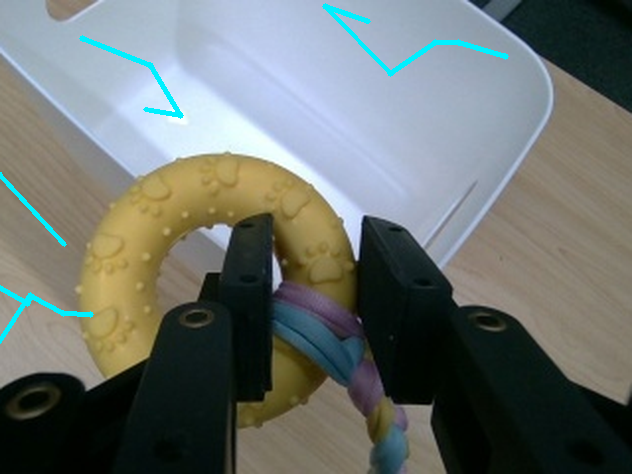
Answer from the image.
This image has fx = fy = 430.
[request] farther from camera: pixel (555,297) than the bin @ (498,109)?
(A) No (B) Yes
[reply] B
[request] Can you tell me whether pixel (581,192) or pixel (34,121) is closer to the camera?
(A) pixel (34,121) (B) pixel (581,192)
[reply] A
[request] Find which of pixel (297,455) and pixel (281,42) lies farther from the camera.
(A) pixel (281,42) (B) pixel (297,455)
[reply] A
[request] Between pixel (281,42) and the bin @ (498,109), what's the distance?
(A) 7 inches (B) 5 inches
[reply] A
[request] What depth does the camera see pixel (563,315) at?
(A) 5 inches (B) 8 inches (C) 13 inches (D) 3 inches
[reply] C
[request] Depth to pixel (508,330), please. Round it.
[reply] 3 inches.
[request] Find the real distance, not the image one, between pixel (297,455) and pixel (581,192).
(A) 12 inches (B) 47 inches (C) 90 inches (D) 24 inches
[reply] A
